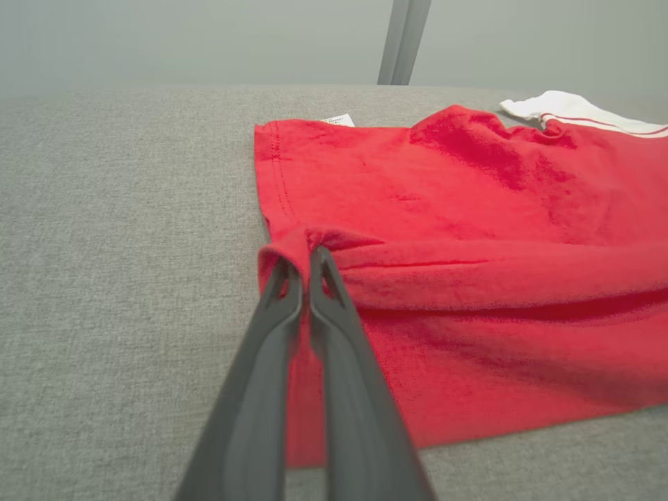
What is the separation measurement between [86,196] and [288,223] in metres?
0.129

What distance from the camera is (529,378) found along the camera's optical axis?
0.158 metres

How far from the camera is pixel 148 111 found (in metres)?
0.274

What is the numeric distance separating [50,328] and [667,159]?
463 mm

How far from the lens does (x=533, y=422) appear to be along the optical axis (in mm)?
148

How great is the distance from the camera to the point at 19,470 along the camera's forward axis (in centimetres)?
10.4

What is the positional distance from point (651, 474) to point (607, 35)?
92.3 cm

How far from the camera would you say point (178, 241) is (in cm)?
17.6

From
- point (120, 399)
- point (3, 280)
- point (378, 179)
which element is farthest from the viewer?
point (378, 179)

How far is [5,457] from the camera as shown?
0.343ft

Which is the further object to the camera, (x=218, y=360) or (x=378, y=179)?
(x=378, y=179)

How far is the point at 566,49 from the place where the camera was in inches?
28.89

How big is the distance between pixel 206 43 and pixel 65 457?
2.089 feet

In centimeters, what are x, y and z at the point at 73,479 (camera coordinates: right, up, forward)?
(-8.9, -8.0, 10.6)

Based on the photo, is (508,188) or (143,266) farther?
(508,188)

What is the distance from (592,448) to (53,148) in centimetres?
35.5

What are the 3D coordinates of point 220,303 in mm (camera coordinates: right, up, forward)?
(-53, -25, 155)

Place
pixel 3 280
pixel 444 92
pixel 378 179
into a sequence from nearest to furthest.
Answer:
pixel 3 280 < pixel 378 179 < pixel 444 92

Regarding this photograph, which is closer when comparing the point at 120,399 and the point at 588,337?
the point at 120,399

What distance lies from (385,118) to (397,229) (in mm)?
146

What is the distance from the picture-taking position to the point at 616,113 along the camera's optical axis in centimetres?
39.8

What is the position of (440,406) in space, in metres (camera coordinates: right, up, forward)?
(0.043, -0.064, 0.145)

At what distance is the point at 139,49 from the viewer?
1.740ft
